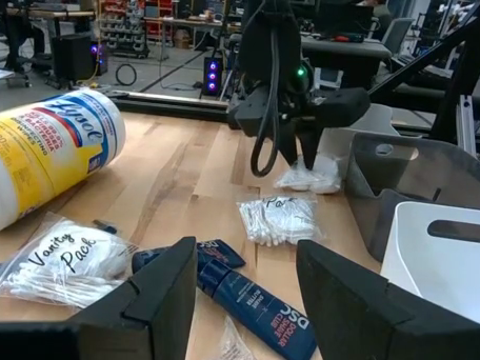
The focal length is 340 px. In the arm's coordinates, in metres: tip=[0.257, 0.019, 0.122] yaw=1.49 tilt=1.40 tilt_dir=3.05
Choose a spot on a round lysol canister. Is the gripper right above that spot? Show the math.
Round lysol canister: at (19, 153)
Going straight down, the gripper lands: below the picture
Error right in the picture ≈ -0.191 m
Error up in the picture ≈ 0.206 m
Picture right, in the arm's axes = (cos(yaw), sin(yaw)) = (cos(1.49), sin(1.49)) = (0.081, 0.997)
Picture up, in the arm's axes = (-sin(yaw), cos(yaw)) = (-0.997, 0.081)
Move = error right · picture right + error up · picture up = -0.191 · (0.081, 0.997) + 0.206 · (-0.997, 0.081) = (-0.221, -0.174) m
New position = tip + move = (0.257, 0.019) + (-0.221, -0.174) = (0.036, -0.155) m
Length of the move = √((-0.221)² + (-0.174)²) = 0.281 m
Lined up (within 0.02 m)? 0.281 ≥ 0.02, so no
